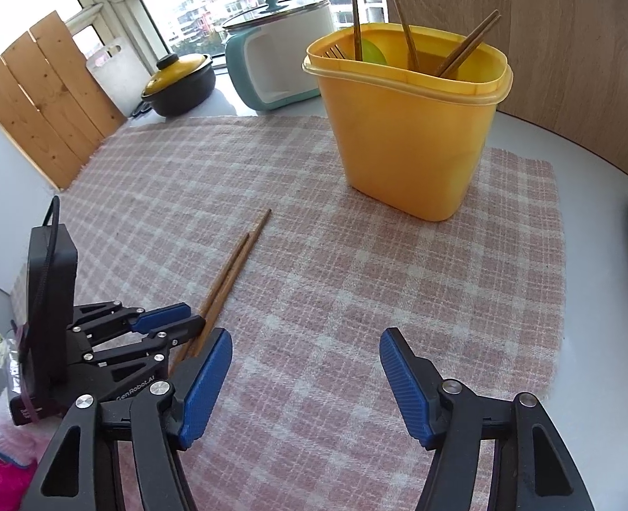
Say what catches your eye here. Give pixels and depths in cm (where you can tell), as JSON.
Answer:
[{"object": "chopsticks", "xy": [234, 267], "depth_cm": 25.0}, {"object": "wooden panel", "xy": [583, 59]}, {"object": "yellow-lidded black pot", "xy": [178, 81], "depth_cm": 39.3}, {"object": "holder", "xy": [407, 131], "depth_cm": 15.9}, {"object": "white cutting board", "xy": [116, 72], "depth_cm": 47.9}, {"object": "teal-and-white cooker", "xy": [276, 50], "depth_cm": 29.4}]

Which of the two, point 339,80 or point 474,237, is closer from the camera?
point 339,80

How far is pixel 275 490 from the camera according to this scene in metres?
0.150

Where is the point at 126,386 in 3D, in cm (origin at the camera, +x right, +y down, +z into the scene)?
(-11.2, 7.8, 12.6)

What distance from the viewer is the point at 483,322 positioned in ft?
0.598

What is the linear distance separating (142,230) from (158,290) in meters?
0.106

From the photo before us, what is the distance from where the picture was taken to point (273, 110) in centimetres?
38.0

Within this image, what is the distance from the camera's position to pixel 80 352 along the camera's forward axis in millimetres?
130

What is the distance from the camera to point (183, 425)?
60 millimetres

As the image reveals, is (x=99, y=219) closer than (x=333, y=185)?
No

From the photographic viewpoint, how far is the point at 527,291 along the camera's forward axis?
0.182 meters

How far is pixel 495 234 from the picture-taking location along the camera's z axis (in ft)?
0.701

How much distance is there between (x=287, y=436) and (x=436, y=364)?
12.1cm

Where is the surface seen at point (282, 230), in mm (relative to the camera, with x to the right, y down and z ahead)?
(-30, -24, 263)

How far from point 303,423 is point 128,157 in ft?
1.781

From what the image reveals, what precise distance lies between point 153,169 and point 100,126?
38.9cm

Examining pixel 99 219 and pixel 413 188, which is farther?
pixel 99 219

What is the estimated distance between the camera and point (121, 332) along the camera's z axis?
0.186 metres
